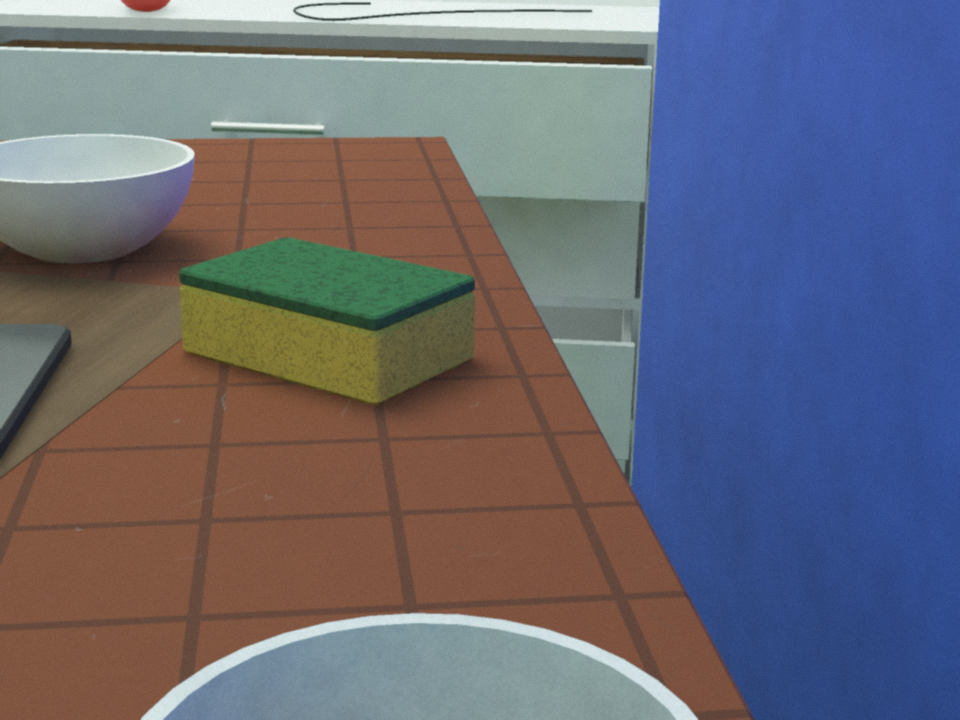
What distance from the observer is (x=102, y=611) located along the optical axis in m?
0.391

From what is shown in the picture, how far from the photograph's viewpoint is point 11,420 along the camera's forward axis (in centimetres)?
49.8

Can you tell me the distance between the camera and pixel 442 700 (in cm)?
23.4

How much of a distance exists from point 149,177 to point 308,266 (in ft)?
0.465

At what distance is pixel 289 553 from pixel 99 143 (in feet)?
1.365

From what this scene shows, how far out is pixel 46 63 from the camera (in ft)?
5.011

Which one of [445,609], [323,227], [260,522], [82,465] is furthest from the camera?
[323,227]

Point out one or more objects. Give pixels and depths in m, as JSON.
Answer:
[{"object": "sponge", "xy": [329, 317], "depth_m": 0.535}]

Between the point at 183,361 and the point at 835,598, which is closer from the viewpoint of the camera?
the point at 183,361

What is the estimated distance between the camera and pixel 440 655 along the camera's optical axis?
231mm

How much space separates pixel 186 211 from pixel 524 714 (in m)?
0.626

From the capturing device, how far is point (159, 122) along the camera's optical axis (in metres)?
1.538

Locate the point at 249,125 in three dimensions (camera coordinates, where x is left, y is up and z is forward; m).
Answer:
(0.244, 0.248, 1.495)

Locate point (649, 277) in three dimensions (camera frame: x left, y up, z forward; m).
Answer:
(-0.130, 0.063, 1.088)

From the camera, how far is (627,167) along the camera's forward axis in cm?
150.9

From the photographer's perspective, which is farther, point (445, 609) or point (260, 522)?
point (260, 522)

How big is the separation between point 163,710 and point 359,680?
3.7 centimetres

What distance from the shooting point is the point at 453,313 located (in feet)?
1.854
